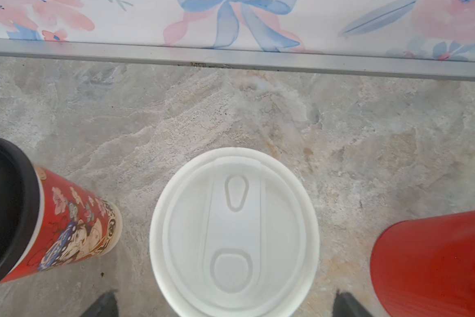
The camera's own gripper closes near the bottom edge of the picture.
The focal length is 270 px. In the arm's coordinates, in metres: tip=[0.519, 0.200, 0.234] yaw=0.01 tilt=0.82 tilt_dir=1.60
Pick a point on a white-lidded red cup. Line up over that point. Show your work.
White-lidded red cup: at (234, 242)
Where the gripper would land: (234, 295)
Error right in the image ≈ 0.000 m
Error up in the image ≈ 0.022 m
Image right, in the arm's axes = (cos(yaw), sin(yaw)) = (cos(0.01), sin(0.01)) = (1.000, 0.010)
Image up, in the arm's axes = (-sin(yaw), cos(yaw)) = (-0.010, 1.000)
Move = error right × image right + error up × image up = 0.000 × (1.000, 0.010) + 0.022 × (-0.010, 1.000) = (0.000, 0.022) m
Goal = tip + move = (0.519, 0.200) + (0.000, 0.022) = (0.519, 0.222) m
Distance to move = √(0.000² + 0.022²) = 0.022 m
Already lined up (within 0.02 m)? 0.022 ≥ 0.02, so no
